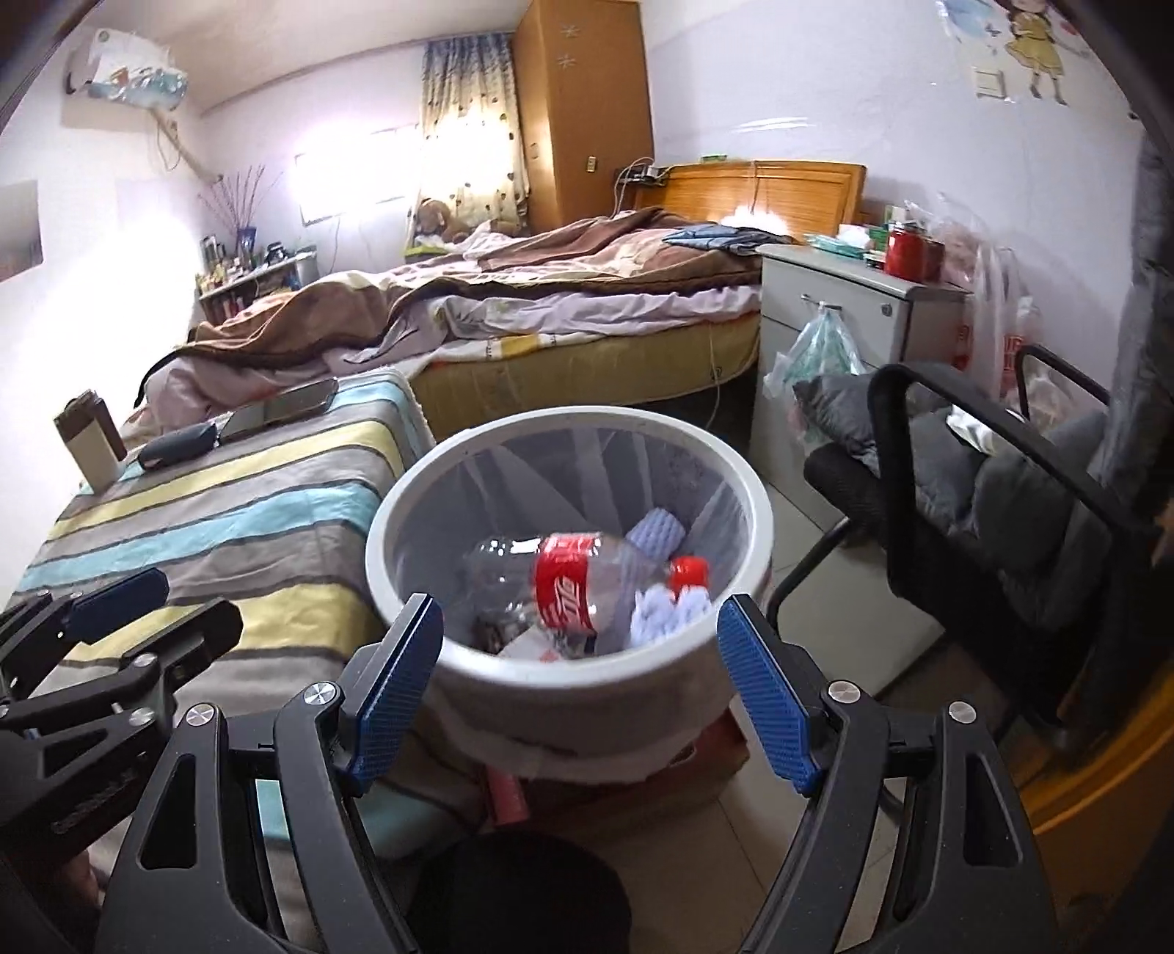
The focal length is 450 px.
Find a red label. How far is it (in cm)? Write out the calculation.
Pixel: (560, 568)
Edge pixels: (564, 630), (567, 534)
Apparent span = √((567 - 564)² + (630 - 534)²) = 96 px
Actual span ≈ 5.5 cm
Depth = focal length × actual span / apparent span = 450 × 5.5 / 96 = 25.8 cm
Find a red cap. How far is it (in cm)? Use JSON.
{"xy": [690, 571], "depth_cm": 23.4}
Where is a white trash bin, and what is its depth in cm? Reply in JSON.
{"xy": [617, 717], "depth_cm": 19.7}
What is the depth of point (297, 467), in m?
0.333
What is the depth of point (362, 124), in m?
1.916
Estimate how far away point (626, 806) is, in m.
0.360
